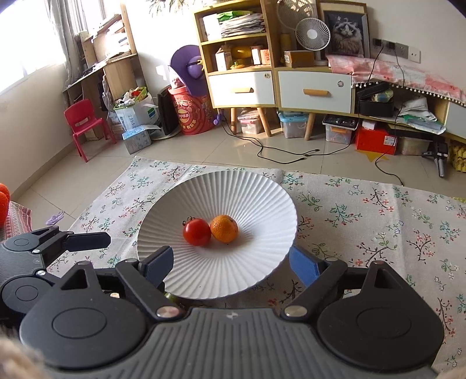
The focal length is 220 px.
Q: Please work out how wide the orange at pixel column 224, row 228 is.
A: Roughly 3.8 cm.
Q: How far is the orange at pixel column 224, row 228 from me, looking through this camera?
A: Roughly 27.3 cm.
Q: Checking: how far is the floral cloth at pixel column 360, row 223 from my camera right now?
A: Roughly 27.2 cm.
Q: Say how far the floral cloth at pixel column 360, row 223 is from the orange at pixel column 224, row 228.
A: Roughly 19.5 cm.
